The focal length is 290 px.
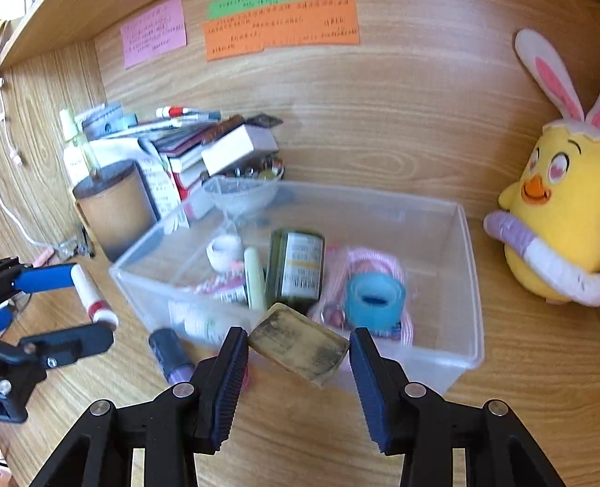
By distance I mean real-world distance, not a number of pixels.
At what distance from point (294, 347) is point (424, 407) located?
0.063 m

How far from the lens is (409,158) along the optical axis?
0.327 m

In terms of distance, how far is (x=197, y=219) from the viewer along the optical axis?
28.6 cm

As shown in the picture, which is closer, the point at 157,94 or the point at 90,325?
the point at 90,325

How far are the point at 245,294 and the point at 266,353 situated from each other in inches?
5.21

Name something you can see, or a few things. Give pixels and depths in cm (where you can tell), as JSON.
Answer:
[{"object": "dark green jar", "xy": [297, 264], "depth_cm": 19.6}, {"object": "blue tape roll", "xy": [374, 301], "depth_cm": 18.0}, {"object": "worn yellowish block", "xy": [300, 350], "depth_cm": 11.4}, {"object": "yellow chick plush", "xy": [567, 217]}]

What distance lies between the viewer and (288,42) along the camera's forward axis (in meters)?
0.289

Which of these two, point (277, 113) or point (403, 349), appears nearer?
point (403, 349)

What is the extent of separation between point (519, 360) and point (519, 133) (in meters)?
0.251

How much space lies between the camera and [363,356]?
9.1 cm

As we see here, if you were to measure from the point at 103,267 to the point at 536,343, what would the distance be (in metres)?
0.507

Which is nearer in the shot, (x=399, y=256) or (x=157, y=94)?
(x=399, y=256)

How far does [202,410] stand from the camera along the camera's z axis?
6.5 cm

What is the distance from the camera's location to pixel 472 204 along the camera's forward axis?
324mm

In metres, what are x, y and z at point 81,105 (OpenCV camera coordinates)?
(-0.395, -0.265, 0.367)

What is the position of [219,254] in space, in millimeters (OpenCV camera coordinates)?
(-79, 10, 274)

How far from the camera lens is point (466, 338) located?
135mm

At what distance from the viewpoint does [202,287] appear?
0.862 ft
